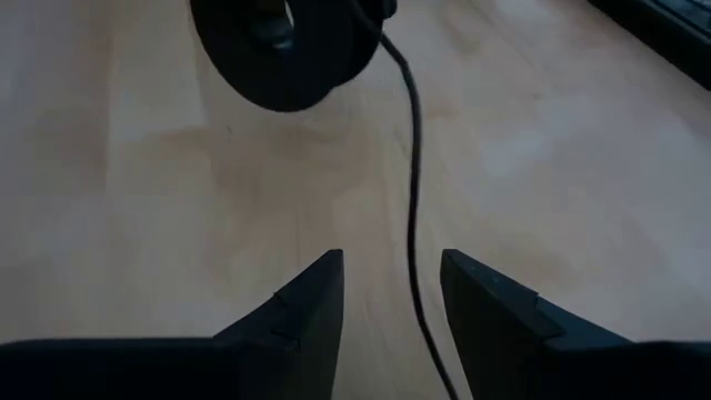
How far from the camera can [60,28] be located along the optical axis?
21.1 cm

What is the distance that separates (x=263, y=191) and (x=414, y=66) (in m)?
0.126

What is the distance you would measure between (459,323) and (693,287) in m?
0.129

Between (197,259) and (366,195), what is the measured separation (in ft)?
0.241

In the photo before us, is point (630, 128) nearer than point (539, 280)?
No

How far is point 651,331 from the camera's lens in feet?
0.444

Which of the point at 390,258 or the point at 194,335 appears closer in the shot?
the point at 194,335

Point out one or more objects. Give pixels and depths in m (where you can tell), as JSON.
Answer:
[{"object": "cord", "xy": [413, 200]}, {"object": "puck", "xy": [283, 50], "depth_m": 0.135}]

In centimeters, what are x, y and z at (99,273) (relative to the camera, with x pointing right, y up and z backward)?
(-9.4, -2.6, -13.0)

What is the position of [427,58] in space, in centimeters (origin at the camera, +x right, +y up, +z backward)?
(4.3, 9.0, -22.5)

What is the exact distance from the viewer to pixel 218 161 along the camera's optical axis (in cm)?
16.4

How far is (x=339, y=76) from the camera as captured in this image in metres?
0.132

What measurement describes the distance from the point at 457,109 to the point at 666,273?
0.121 m

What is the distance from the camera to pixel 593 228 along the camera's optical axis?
0.161 metres

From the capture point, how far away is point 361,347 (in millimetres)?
123

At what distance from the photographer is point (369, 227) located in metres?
0.151

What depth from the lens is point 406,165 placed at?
17.3 centimetres

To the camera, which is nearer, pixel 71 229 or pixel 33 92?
pixel 71 229
